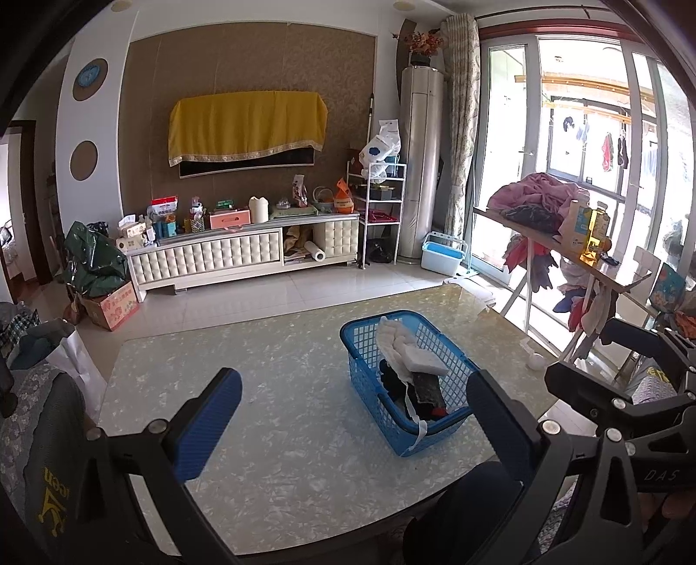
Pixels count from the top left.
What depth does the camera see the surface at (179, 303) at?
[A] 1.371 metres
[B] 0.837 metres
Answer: A
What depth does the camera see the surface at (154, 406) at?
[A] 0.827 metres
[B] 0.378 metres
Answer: B
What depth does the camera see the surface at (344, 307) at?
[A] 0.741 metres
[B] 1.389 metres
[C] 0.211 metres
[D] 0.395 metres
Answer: A
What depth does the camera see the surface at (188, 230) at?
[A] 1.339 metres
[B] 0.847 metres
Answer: A
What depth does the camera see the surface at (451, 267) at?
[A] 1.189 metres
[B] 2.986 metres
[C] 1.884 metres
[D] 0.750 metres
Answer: C
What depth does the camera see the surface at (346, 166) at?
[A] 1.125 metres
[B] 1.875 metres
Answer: B
